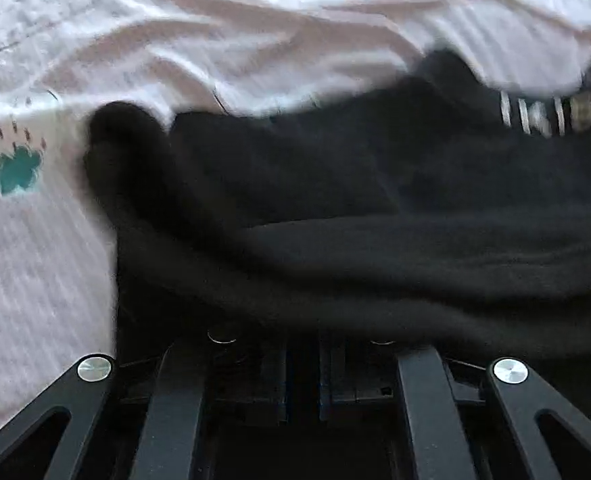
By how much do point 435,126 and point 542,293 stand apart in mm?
99

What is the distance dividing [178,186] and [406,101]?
4.94 inches

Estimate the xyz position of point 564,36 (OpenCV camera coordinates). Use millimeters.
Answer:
(219, -151, 254)

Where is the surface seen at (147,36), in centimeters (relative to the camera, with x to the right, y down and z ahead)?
(-9.0, -11.7, 21.4)

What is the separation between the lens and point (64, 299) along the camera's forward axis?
150 millimetres

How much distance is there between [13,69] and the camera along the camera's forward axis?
0.203m

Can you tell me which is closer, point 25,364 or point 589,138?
point 25,364

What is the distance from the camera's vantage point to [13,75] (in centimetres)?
20.1

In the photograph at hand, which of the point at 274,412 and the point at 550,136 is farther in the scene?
the point at 550,136

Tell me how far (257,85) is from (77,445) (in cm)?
19.1

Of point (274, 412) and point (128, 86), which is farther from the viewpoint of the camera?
point (128, 86)

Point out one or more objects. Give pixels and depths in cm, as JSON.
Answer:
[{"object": "pink bedsheet", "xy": [166, 6], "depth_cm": 22.8}]

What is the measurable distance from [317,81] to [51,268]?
16.2 centimetres

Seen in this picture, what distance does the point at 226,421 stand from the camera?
7.3cm

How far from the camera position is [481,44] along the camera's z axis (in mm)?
241

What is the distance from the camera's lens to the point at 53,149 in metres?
0.176

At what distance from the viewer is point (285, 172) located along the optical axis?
0.151m

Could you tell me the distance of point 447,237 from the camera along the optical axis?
144mm
